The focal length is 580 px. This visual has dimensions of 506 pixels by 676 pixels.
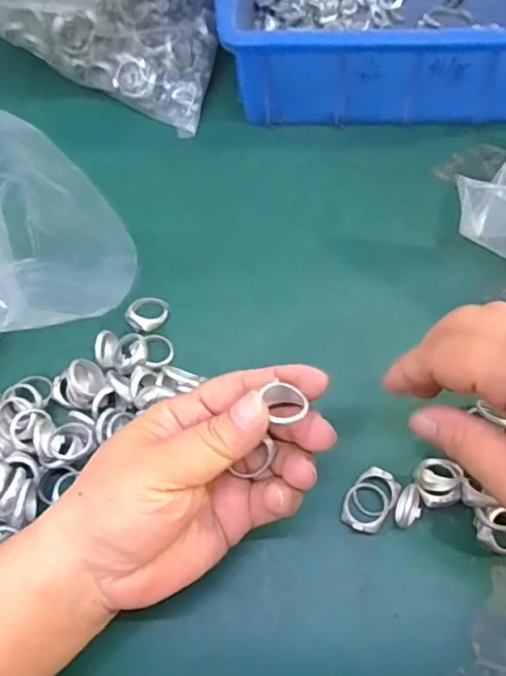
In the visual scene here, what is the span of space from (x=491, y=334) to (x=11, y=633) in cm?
21.9

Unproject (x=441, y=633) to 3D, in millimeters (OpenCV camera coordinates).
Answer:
(91, 142, 265)

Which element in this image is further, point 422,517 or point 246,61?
point 246,61

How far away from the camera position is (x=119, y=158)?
41.4 centimetres

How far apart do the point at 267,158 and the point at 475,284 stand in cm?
16.2

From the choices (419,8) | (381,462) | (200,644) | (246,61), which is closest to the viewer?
(200,644)

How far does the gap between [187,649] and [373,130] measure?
0.339 m

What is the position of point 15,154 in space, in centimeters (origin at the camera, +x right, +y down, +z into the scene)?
(-11.6, -8.9, 29.6)

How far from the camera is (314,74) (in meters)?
0.371

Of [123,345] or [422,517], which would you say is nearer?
[422,517]

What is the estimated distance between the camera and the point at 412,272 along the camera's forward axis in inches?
13.86

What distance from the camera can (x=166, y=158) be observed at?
0.410 metres

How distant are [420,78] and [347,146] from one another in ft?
0.198

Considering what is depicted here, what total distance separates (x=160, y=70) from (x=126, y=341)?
0.664 ft

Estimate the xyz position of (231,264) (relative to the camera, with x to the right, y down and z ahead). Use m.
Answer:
(-0.013, -0.045, 0.367)

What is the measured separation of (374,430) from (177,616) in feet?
0.450

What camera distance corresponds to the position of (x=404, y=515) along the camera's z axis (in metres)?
0.286

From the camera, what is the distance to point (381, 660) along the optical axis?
0.263 m

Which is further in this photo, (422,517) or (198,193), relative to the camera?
(198,193)

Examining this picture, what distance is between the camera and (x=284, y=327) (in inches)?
13.53

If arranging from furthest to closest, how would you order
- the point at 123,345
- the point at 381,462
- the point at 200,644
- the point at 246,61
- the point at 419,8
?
the point at 419,8
the point at 246,61
the point at 123,345
the point at 381,462
the point at 200,644

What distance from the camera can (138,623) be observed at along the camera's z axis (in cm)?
27.1

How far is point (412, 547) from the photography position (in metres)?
0.281
